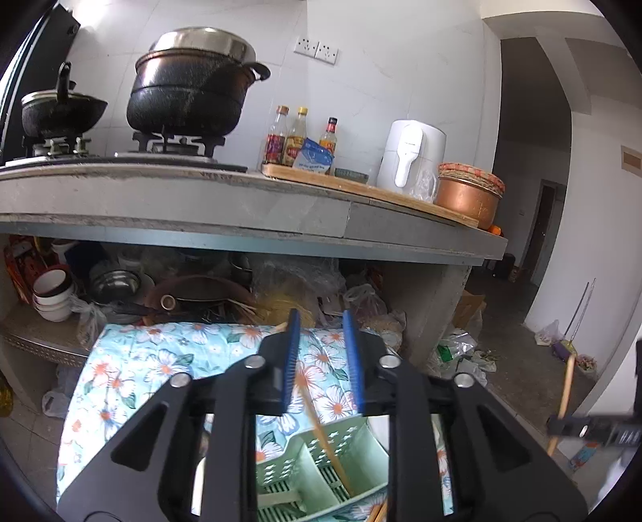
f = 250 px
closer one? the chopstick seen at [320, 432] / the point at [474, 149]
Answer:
the chopstick seen at [320, 432]
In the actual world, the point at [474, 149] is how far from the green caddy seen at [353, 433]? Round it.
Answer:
about 160 cm
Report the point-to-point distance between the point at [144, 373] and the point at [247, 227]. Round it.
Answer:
about 27 cm
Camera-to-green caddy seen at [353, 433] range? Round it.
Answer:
about 18 cm
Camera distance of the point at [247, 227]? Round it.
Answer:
about 32 cm
